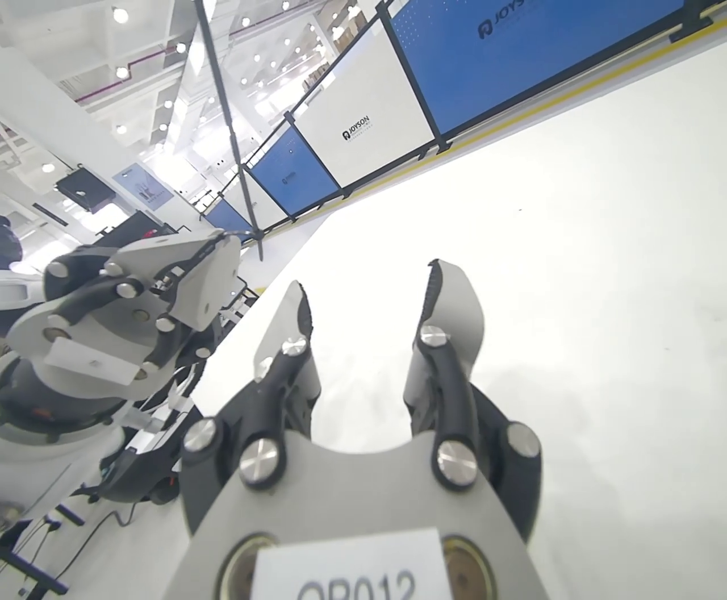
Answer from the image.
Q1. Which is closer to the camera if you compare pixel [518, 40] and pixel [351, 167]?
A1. Pixel [518, 40]

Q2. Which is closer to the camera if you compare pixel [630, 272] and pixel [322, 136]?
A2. Pixel [630, 272]

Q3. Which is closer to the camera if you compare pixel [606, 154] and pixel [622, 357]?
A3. Pixel [622, 357]

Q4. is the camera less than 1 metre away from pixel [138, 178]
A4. No

